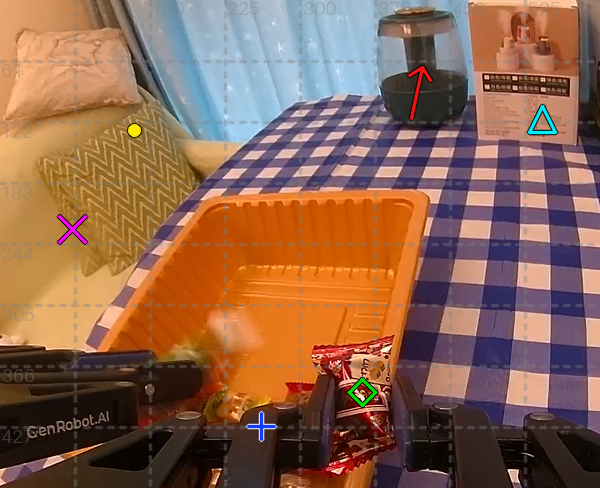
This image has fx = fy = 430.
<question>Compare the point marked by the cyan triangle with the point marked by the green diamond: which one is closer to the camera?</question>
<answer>The point marked by the green diamond.</answer>
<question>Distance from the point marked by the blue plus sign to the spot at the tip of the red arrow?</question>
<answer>58.2cm.</answer>
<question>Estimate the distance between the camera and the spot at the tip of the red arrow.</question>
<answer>56.4cm.</answer>
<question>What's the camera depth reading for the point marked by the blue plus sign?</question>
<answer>8.6cm.</answer>
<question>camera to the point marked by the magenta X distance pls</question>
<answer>119.8cm.</answer>
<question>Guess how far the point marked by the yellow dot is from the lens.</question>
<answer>120.4cm.</answer>
